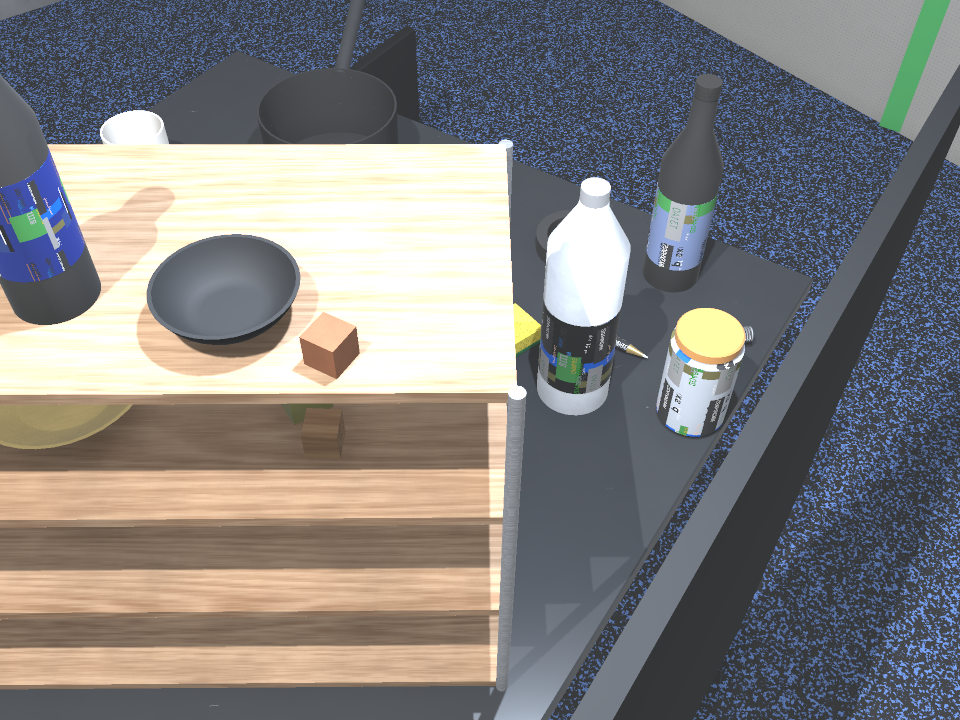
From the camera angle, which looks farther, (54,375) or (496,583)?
(496,583)

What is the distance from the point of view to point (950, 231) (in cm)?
284.9

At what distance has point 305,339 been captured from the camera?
623mm

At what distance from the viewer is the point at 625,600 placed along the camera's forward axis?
2061 mm

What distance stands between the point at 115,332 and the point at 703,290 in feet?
2.85

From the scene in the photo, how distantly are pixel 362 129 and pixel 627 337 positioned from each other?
57.2cm

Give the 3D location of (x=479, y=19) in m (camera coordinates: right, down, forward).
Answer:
(-0.002, -1.253, 3.625)

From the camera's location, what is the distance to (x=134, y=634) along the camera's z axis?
3.231 ft

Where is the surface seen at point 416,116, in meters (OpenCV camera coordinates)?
(-0.177, -0.680, 2.748)

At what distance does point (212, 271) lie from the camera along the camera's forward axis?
0.69 meters

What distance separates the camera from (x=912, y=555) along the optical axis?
7.009 ft

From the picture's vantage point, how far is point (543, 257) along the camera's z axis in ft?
4.47

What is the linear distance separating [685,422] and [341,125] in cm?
75.5

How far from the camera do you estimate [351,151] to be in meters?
0.80

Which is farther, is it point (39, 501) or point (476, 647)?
point (476, 647)

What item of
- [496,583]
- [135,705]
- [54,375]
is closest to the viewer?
[54,375]

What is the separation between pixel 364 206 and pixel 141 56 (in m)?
3.06

